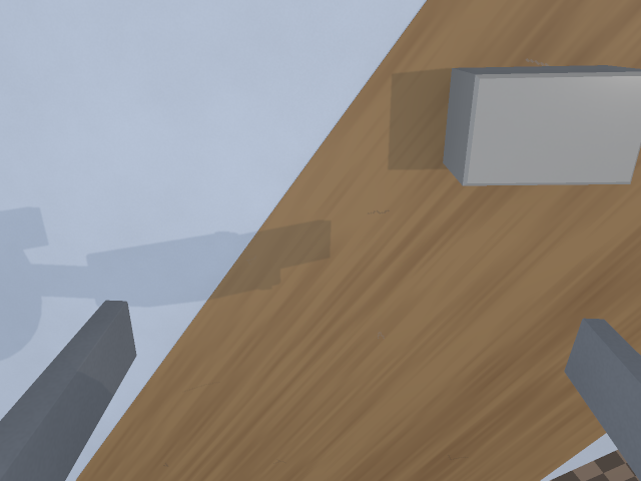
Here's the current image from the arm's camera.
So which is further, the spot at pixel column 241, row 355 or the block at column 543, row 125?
The spot at pixel column 241, row 355

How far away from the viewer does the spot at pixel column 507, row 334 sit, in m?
0.221 m

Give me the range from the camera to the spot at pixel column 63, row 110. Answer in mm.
183 mm

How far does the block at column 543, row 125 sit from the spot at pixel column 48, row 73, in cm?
18.4 cm

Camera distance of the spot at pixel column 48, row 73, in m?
0.177 m

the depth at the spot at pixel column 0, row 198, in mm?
200 mm

